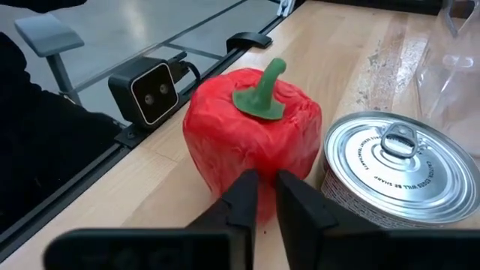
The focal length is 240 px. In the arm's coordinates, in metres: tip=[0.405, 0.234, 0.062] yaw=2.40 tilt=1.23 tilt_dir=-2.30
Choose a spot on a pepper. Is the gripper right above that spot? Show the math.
Pepper: pixel (232, 135)
Where the gripper would land: (264, 177)
Error right in the picture: about -0.013 m
Error up in the picture: about 0.004 m
Picture right, in the arm's axes = (cos(yaw), sin(yaw)) = (cos(2.40), sin(2.40)) = (-0.737, 0.675)
Picture up, in the arm's axes = (-sin(yaw), cos(yaw)) = (-0.675, -0.737)
Move = error right * picture right + error up * picture up = -0.013 * (-0.737, 0.675) + 0.004 * (-0.675, -0.737) = (0.007, -0.012) m
Goal = tip + move = (0.405, 0.234) + (0.007, -0.012) = (0.412, 0.222) m
Length of the move = sqrt(0.007^2 + (-0.012)^2) = 0.014 m
Lined up (within 0.02 m)? 0.014 < 0.02, so yes
